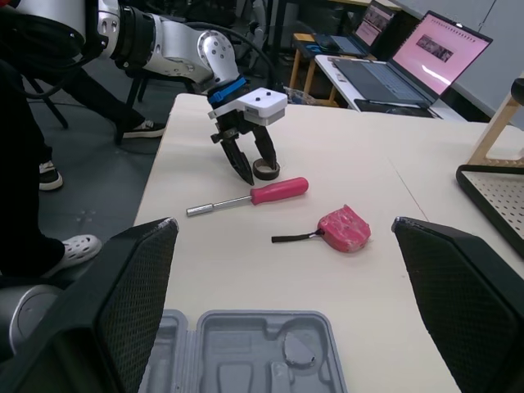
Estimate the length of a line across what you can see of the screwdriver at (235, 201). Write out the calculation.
True span ≈ 16.8 cm
Edges: (186, 214), (308, 184)
Apparent span = √((308 − 186)² + (214 − 184)²) = 126 px
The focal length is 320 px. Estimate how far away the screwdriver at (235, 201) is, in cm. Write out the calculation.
Distance from the camera = focal length × true span / apparent span = 320 × 16.8 / 126 = 42.7 cm
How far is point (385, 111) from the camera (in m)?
1.04
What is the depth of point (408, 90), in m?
1.23
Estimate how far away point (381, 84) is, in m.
1.23
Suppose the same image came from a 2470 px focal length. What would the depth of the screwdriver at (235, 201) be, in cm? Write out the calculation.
Distance from the camera = focal length × true span / apparent span = 2470 × 16.8 / 126 = 329.3 cm
